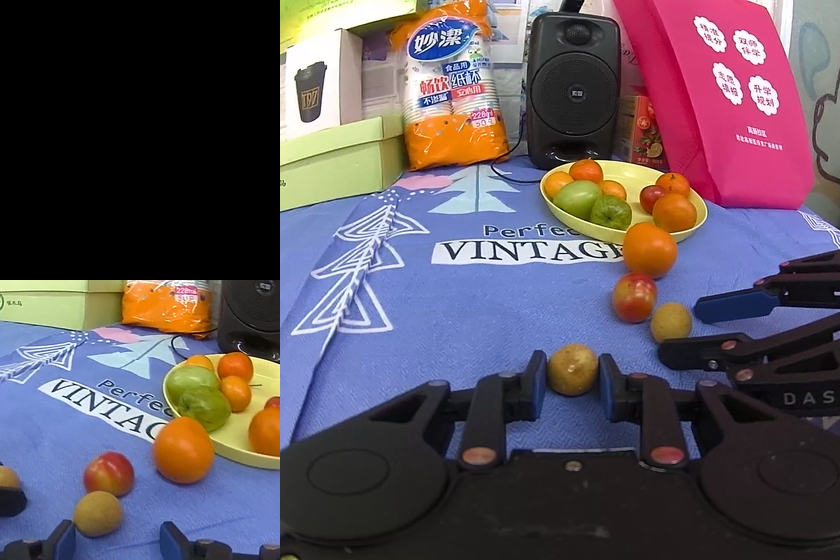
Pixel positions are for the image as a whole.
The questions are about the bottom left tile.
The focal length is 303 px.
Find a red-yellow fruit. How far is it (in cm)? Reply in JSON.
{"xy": [108, 474], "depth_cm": 18.1}
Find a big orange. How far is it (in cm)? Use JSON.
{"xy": [183, 450], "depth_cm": 18.7}
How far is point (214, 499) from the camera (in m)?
0.191
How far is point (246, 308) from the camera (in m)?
0.325
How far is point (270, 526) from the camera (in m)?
0.171
